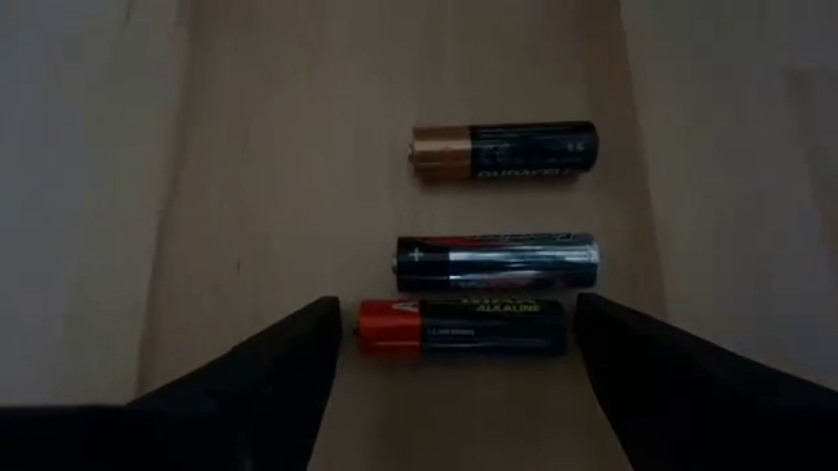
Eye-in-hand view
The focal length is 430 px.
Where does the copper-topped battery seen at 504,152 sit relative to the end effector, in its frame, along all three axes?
Right by 1.1 cm; up by 3.9 cm; forward by 1.3 cm
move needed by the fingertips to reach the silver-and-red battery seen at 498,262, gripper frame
Right by 0.8 cm; up by 1.6 cm; back by 0.4 cm
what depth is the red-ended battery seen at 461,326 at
10.0 cm
